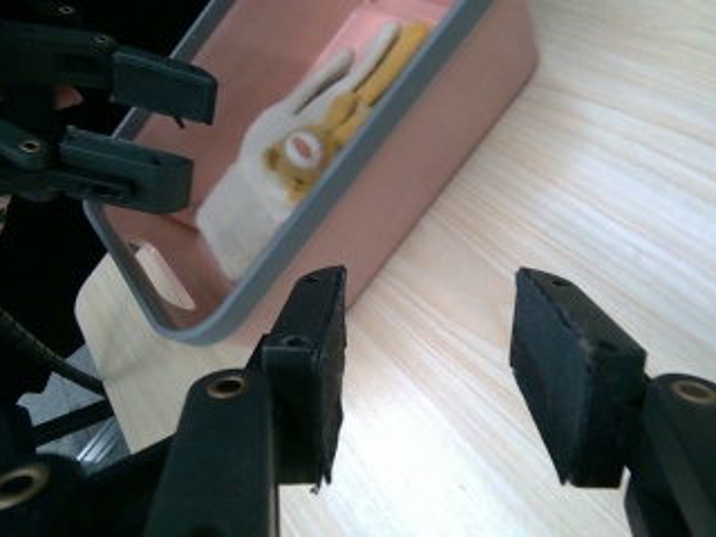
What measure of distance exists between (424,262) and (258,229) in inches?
4.15

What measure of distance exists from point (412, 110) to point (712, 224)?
14.5 centimetres

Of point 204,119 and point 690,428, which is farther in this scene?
point 204,119

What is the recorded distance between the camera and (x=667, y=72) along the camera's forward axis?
24.2 cm

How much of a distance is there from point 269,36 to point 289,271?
0.21 m

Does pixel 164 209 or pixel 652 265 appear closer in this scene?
pixel 164 209

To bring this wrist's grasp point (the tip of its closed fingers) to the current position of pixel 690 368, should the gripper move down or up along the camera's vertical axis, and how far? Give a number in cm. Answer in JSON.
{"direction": "down", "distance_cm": 3.5}

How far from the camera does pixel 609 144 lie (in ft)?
0.81

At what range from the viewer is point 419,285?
0.915 feet

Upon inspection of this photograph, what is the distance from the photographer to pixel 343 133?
0.29 m

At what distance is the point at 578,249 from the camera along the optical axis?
0.778 feet

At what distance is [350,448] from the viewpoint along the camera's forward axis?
10.57 inches

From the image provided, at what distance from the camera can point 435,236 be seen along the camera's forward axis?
0.28 m

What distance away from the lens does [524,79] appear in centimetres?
28.0

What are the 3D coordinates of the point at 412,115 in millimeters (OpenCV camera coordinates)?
(26, -73, 231)

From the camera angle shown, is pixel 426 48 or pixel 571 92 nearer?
pixel 426 48

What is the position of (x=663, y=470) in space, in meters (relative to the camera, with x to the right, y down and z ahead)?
(0.040, 0.027, 0.062)

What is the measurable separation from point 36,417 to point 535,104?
1.46 metres

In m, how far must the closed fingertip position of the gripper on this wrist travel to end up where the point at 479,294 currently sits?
0.15

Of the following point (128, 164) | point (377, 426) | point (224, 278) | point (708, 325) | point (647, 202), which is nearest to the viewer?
point (128, 164)

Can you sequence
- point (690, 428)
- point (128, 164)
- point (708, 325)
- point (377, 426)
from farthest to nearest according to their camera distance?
1. point (377, 426)
2. point (708, 325)
3. point (128, 164)
4. point (690, 428)

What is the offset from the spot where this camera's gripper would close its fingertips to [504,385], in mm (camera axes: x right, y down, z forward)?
(57, 51, 123)

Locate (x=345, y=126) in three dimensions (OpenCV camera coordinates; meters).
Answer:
(-0.007, -0.085, 0.293)

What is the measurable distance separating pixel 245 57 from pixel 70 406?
1.31 metres

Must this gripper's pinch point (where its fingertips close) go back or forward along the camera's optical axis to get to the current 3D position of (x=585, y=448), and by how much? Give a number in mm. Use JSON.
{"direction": "back", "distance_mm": 40}

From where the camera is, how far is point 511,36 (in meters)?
0.25

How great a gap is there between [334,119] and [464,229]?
104 mm
